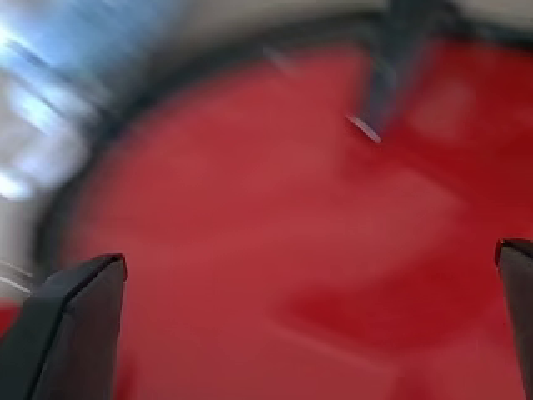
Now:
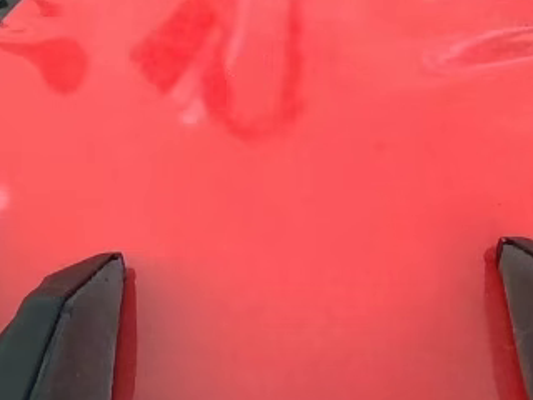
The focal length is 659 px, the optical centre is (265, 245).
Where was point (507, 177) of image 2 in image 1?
out of view
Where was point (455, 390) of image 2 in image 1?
out of view
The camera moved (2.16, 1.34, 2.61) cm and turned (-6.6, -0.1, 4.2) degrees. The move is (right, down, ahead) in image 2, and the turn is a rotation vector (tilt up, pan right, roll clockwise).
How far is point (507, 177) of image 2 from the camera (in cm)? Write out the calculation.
In image 1: out of view, so can't triangulate
Depth by eye ~ 13.5 cm
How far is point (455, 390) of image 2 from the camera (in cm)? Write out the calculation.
In image 1: out of view, so can't triangulate
Depth by eye ~ 11.6 cm
